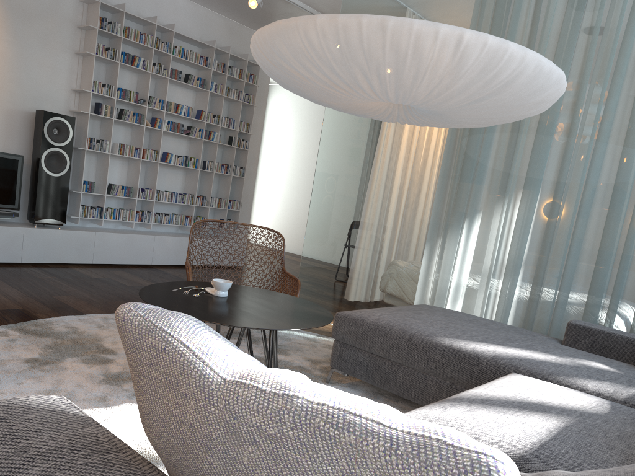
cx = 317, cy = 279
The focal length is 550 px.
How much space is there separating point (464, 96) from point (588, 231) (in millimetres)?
1448

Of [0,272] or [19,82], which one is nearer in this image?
[0,272]

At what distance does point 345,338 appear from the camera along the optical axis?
2.87 metres

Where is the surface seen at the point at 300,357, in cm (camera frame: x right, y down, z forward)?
(-10, 48, 335)

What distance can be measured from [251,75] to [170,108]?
3.89 feet

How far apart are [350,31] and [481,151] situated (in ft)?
6.14

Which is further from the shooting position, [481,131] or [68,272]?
[68,272]

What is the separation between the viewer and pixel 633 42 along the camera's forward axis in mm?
3023

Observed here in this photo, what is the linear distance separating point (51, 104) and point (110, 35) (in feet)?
2.76

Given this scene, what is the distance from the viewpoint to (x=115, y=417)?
2.15 m

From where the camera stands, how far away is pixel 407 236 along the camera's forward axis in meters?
3.96

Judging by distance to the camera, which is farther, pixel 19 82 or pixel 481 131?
pixel 19 82

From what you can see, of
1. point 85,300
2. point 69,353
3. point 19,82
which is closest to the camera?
point 69,353

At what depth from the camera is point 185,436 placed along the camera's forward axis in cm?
54

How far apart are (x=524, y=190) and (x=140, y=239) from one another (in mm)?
3743

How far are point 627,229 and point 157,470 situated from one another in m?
3.12

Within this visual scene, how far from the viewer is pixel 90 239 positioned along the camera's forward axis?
16.9 ft

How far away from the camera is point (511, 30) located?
346cm

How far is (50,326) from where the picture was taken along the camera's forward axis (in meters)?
3.16

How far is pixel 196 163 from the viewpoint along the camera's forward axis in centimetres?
602

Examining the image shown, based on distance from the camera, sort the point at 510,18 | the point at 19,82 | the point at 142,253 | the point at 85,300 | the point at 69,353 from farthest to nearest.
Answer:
the point at 142,253, the point at 19,82, the point at 85,300, the point at 510,18, the point at 69,353

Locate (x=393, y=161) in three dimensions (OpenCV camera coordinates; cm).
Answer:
(56, -87, 403)

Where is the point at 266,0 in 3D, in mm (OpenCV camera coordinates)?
(-497, -2737, 5391)
